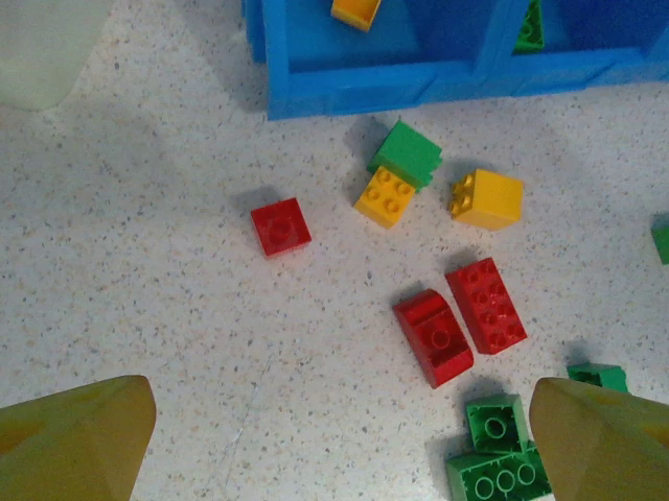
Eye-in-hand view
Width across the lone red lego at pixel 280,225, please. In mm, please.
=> Around 33mm.
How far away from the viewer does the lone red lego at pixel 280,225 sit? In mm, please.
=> Around 265mm.
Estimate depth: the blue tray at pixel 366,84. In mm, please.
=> Around 260mm.
